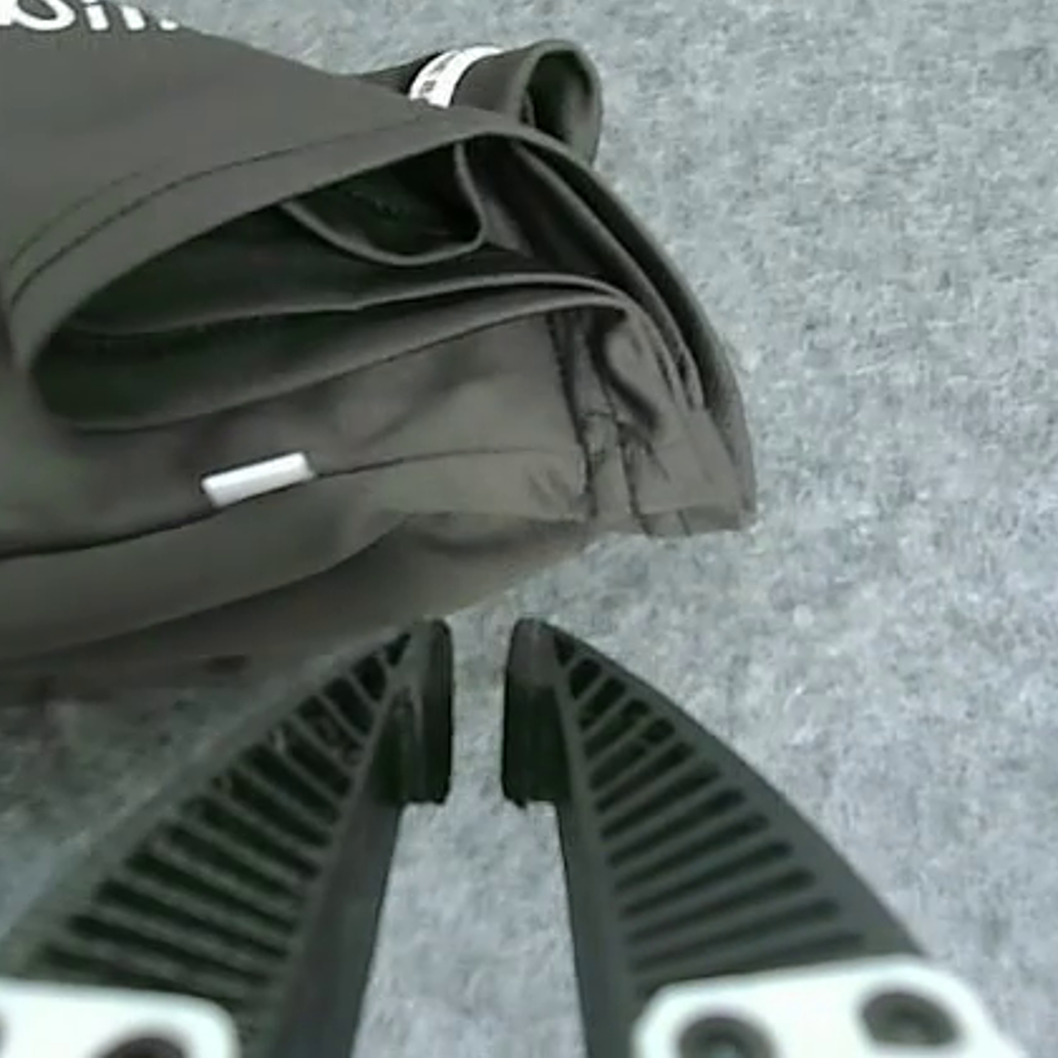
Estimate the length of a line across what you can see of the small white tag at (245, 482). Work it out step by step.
Actual size ≈ 1.4 cm
Edges: (204, 494), (308, 466)
Size in pixels = √((308 − 204)² + (494 − 466)²) = 108 px
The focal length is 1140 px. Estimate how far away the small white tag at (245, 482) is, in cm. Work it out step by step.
Depth = focal length × actual size / size in pixels = 1140 × 1.4 / 108 = 14.8 cm
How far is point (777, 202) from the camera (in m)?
0.229
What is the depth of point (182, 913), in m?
0.084
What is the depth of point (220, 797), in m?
0.096
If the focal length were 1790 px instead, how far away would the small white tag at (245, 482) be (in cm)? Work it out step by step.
Depth = focal length × actual size / size in pixels = 1790 × 1.4 / 108 = 23.2 cm
